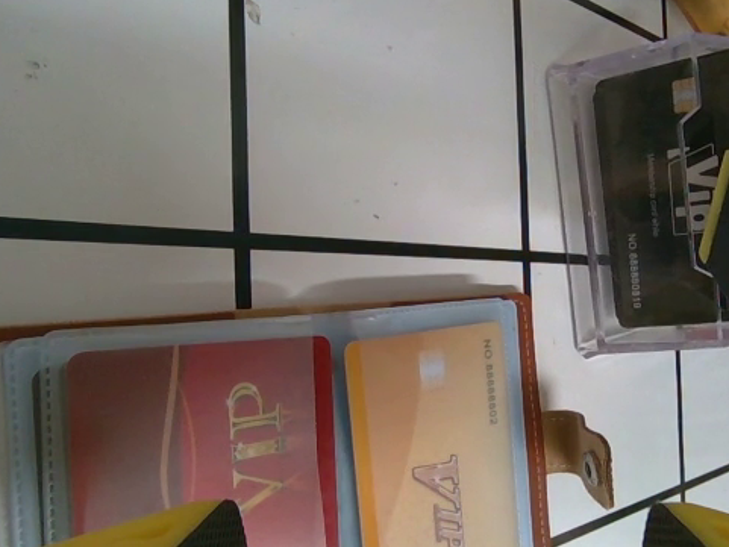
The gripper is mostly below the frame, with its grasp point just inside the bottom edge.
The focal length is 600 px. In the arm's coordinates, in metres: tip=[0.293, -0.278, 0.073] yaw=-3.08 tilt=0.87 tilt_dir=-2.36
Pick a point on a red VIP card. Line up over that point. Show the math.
Red VIP card: pixel (173, 425)
Spot straight below the gripper: (287, 477)
Offset right in the picture ≈ -0.025 m
Offset up in the picture ≈ 0.014 m
Picture right, in the arm's axes = (cos(yaw), sin(yaw)) = (cos(-3.08), sin(-3.08)) = (-0.998, -0.062)
Picture up, in the arm's axes = (-sin(yaw), cos(yaw)) = (0.062, -0.998)
Move = offset right · picture right + offset up · picture up = -0.025 · (-0.998, -0.062) + 0.014 · (0.062, -0.998) = (0.026, -0.012) m
Target = tip + move = (0.293, -0.278) + (0.026, -0.012) = (0.319, -0.290) m
Distance to move = √(0.026² + (-0.012)²) = 0.029 m
Already lined up (within 0.02 m)? 0.029 ≥ 0.02, so no
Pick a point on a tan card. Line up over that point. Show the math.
Tan card: pixel (429, 402)
Spot straight below the gripper: (287, 477)
Offset right in the picture ≈ 0.040 m
Offset up in the picture ≈ 0.016 m
Picture right, in the arm's axes = (cos(yaw), sin(yaw)) = (cos(-3.08), sin(-3.08)) = (-0.998, -0.062)
Picture up, in the arm's axes = (-sin(yaw), cos(yaw)) = (0.062, -0.998)
Move = offset right · picture right + offset up · picture up = 0.040 · (-0.998, -0.062) + 0.016 · (0.062, -0.998) = (-0.039, -0.018) m
Target = tip + move = (0.293, -0.278) + (-0.039, -0.018) = (0.254, -0.296) m
Distance to move = √((-0.039)² + (-0.018)²) = 0.043 m
Already lined up (within 0.02 m)? 0.043 ≥ 0.02, so no
